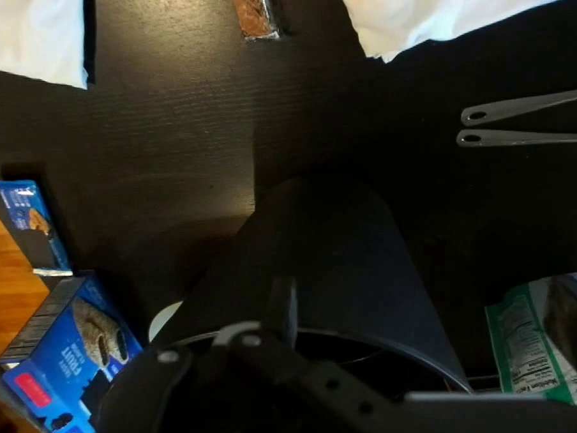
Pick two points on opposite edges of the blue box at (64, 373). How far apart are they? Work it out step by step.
Physical size ≈ 15.2 cm
Opposite edges: (33, 413), (115, 309)
Size in the image = sqrt((115 - 33)^2 + (413 - 309)^2) = 132 px
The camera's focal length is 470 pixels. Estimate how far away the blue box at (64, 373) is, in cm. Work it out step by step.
Depth = focal length * physical size / size in the image = 470 * 15.2 / 132 = 54.1 cm
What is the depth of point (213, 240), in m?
0.57
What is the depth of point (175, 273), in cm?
60.8
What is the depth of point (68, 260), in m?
0.59
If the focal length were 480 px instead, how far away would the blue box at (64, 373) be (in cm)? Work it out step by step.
Depth = focal length * physical size / size in the image = 480 * 15.2 / 132 = 55.3 cm
